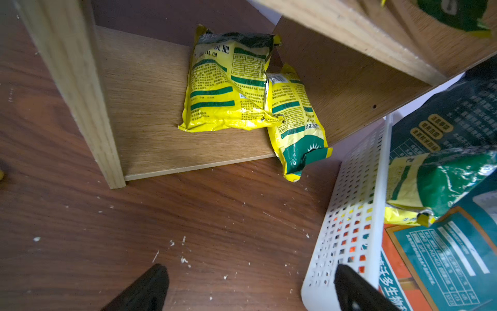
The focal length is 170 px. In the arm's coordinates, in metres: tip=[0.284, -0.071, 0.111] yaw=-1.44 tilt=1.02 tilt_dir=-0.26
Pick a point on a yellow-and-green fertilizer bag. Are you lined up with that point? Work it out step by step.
Yellow-and-green fertilizer bag: pixel (299, 143)
Where the gripper would land if lowered vertically: (197, 257)
Gap right in the image ≈ 0.107 m
Gap up in the image ≈ 0.127 m
Image right, in the arm's axes = (cos(yaw), sin(yaw)) = (cos(-1.44), sin(-1.44)) = (0.130, -0.991)
Image up, in the arm's axes = (-sin(yaw), cos(yaw)) = (0.991, 0.130)
Move = gap right · image right + gap up · image up = 0.107 · (0.130, -0.991) + 0.127 · (0.991, 0.130) = (0.140, -0.090) m
Goal = tip + move = (0.284, -0.071) + (0.140, -0.090) = (0.424, -0.161) m
Length of the move = √(0.140² + (-0.090)²) = 0.166 m
Lined up (within 0.02 m)? 0.166 ≥ 0.02, so no
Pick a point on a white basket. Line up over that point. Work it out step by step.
White basket: pixel (351, 234)
Where the gripper would land if lowered vertically: (197, 257)
Gap right in the image ≈ 0.136 m
Gap up in the image ≈ 0.018 m
Image right, in the arm's axes = (cos(yaw), sin(yaw)) = (cos(-1.44), sin(-1.44)) = (0.130, -0.991)
Image up, in the arm's axes = (-sin(yaw), cos(yaw)) = (0.991, 0.130)
Move = gap right · image right + gap up · image up = 0.136 · (0.130, -0.991) + 0.018 · (0.991, 0.130) = (0.036, -0.132) m
Goal = tip + move = (0.284, -0.071) + (0.036, -0.132) = (0.320, -0.203) m
Length of the move = √(0.036² + (-0.132)²) = 0.137 m
Already lined up (within 0.02 m)? 0.137 ≥ 0.02, so no
